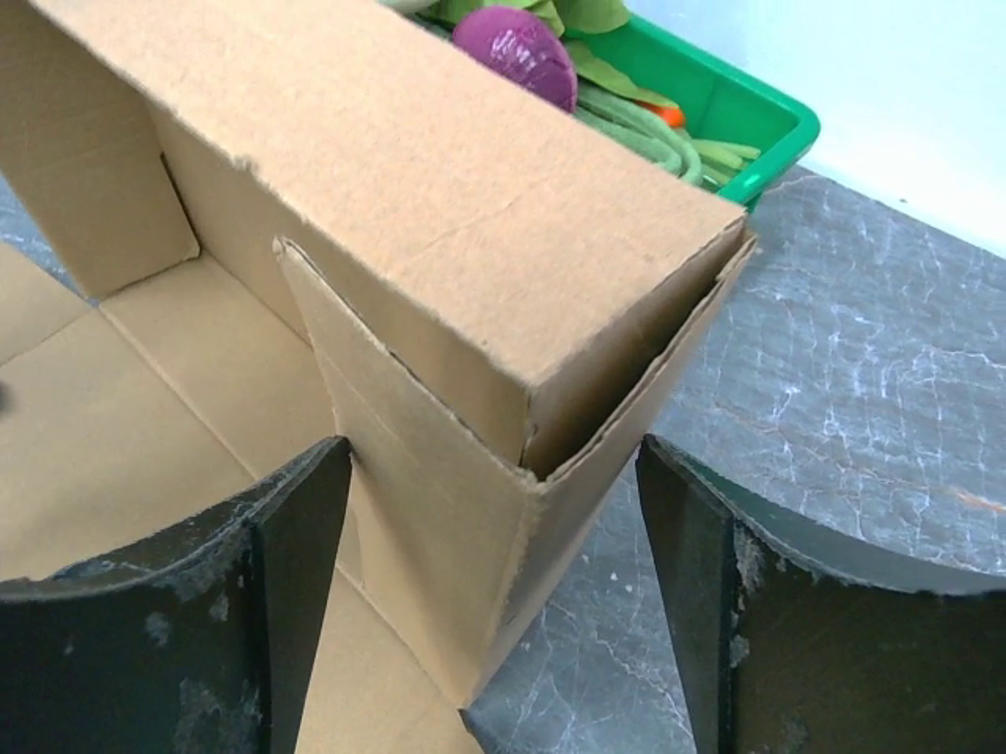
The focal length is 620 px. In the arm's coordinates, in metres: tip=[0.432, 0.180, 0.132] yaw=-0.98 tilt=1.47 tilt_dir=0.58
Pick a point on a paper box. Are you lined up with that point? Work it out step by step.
Paper box: pixel (508, 283)
Where the gripper would land if lowered straight down: (491, 453)
Error right in the picture ≈ -0.001 m
Error up in the picture ≈ -0.007 m (as if seen from straight overhead; perspective puts the point's pixel above the landing spot)
Picture right, in the arm's axes = (cos(yaw), sin(yaw)) = (cos(-0.98), sin(-0.98)) = (0.557, -0.830)
Picture up, in the arm's axes = (-sin(yaw), cos(yaw)) = (0.830, 0.557)
Move = error right × picture right + error up × picture up = -0.001 × (0.557, -0.830) + (-0.007) × (0.830, 0.557) = (-0.006, -0.003) m
Target = tip + move = (0.432, 0.180) + (-0.006, -0.003) = (0.426, 0.177) m
Distance to move = √((-0.006)² + (-0.003)²) = 0.007 m
Lined up (within 0.02 m)? 0.007 < 0.02, so yes
